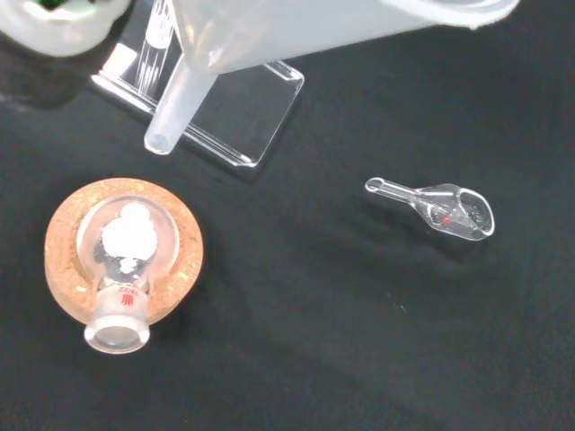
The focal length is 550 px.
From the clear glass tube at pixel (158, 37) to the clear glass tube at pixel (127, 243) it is 16.5 cm.
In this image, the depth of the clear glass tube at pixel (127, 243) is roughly 26.1 cm.
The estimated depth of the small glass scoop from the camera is 40.3 cm.
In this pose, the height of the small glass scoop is 2.2 cm.
